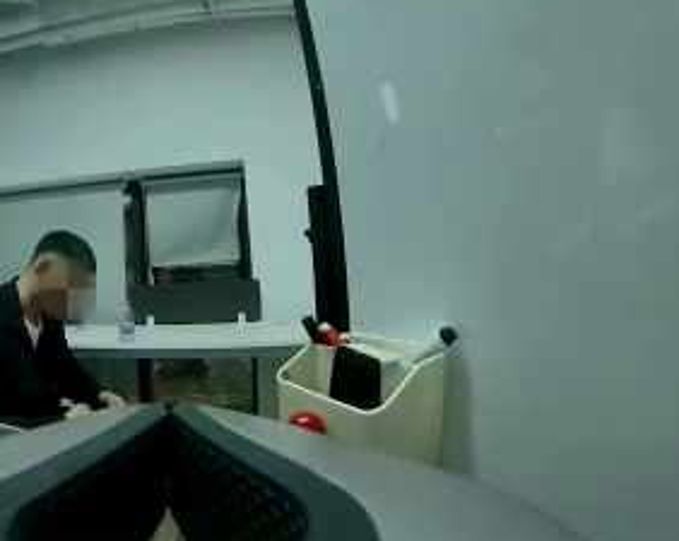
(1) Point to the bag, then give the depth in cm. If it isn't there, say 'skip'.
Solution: skip
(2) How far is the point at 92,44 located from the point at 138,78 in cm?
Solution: 50
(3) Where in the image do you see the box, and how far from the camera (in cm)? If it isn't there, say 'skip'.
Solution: 379,393, 28 cm
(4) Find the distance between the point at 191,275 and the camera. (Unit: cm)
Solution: 236
